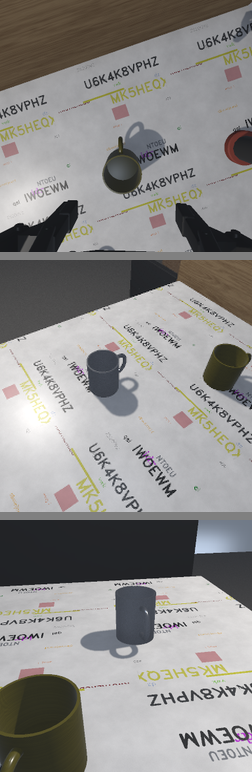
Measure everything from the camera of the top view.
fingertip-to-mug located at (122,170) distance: 0.375 metres.
